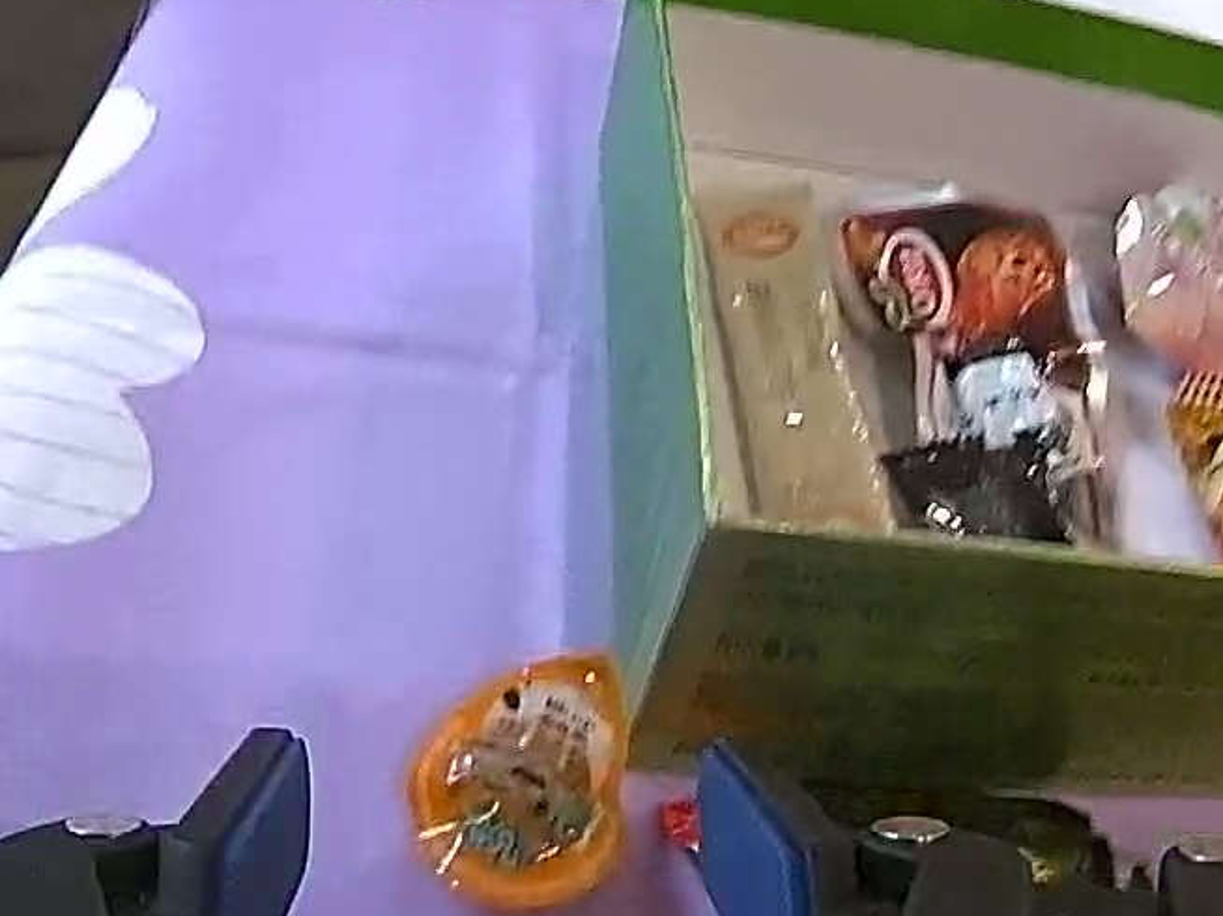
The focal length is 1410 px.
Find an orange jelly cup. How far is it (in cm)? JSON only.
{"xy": [518, 782], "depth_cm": 22.6}
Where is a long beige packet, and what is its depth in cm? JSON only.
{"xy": [786, 357], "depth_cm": 31.2}
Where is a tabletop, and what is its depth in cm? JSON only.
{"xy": [290, 311], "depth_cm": 32.1}
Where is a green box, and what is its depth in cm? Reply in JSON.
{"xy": [1151, 666], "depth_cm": 21.9}
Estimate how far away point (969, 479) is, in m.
0.28
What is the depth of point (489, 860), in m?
0.22
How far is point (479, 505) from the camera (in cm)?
28.7
